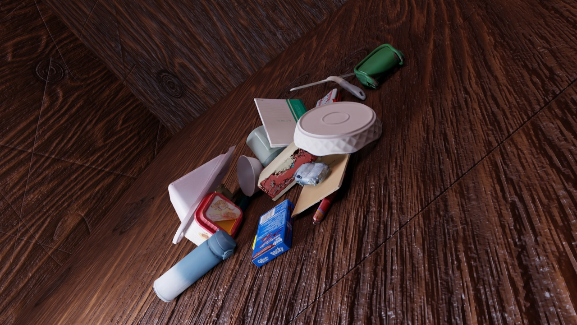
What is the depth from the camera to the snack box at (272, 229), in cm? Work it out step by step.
Edges: (288, 199), (258, 266)
Actual size across the line of sight ≈ 15.8 cm
Size in the image = √((288 - 258)² + (266 - 199)²) = 73 px
Focal length ≈ 410 px
Depth = focal length × actual size / size in the image = 410 × 15.8 / 73 = 88.7 cm
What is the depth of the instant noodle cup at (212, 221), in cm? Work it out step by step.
Edges: (228, 199), (197, 245)
Actual size across the line of sight ≈ 14.7 cm
Size in the image = √((228 - 197)² + (245 - 199)²) = 55 px
Depth = focal length × actual size / size in the image = 410 × 14.7 / 55 = 109.6 cm
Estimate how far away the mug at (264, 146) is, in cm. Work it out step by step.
Edges: (250, 132), (275, 157)
Actual size across the line of sight ≈ 9.8 cm
Size in the image = √((275 - 250)² + (157 - 132)²) = 35 px
Depth = focal length × actual size / size in the image = 410 × 9.8 / 35 = 114.8 cm
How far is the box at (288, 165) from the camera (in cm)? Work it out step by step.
Edges: (264, 191), (305, 150)
Actual size across the line of sight ≈ 14.7 cm
Size in the image = √((305 - 264)² + (191 - 150)²) = 58 px
Depth = focal length × actual size / size in the image = 410 × 14.7 / 58 = 103.9 cm
